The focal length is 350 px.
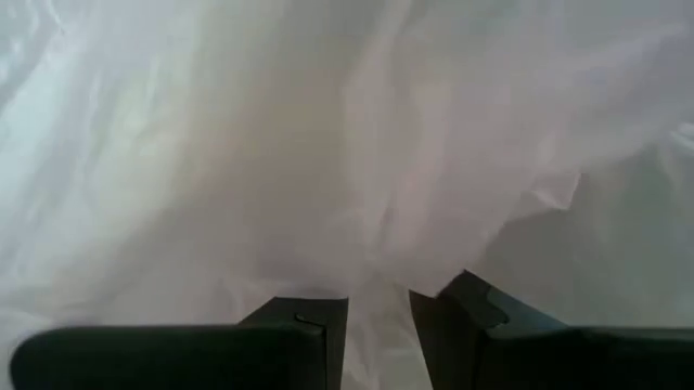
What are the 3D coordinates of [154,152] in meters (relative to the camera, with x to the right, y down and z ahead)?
(-0.080, -0.019, 0.143)

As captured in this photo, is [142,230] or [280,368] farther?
[142,230]

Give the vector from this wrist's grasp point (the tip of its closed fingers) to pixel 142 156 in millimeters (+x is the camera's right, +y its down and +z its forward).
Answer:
(-96, -36, 34)

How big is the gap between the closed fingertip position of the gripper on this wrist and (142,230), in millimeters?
101

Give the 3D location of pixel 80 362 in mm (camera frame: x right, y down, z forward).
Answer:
(-26, 16, 34)

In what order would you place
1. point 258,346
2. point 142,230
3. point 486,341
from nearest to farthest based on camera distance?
1. point 258,346
2. point 486,341
3. point 142,230

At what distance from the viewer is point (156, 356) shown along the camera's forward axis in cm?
3.4

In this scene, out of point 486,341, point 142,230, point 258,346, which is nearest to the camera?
point 258,346

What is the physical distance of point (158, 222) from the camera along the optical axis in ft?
0.47

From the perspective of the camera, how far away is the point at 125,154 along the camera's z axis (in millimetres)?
145

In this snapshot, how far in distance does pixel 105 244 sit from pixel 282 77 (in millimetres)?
101

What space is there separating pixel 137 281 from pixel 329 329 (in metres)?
0.12

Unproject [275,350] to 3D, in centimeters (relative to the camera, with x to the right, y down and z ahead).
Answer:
(-0.7, 1.5, 3.4)

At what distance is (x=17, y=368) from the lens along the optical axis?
0.03 metres

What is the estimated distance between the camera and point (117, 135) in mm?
146

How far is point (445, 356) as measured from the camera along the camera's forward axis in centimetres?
7.6

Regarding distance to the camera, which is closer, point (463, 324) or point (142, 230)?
point (463, 324)

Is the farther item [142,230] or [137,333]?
[142,230]

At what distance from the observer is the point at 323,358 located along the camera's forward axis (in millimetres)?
61

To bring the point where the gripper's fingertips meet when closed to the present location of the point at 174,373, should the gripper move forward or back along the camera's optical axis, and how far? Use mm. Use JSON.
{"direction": "back", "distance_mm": 75}

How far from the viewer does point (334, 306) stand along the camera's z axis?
0.07 metres

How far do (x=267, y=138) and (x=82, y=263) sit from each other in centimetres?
9.5

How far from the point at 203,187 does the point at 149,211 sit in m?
0.03

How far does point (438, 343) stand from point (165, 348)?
2.42 inches

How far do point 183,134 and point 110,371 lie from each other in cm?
12.3

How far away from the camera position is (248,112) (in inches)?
5.38

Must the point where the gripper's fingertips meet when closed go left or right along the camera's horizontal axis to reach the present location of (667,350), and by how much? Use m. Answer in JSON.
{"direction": "right", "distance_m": 0.022}
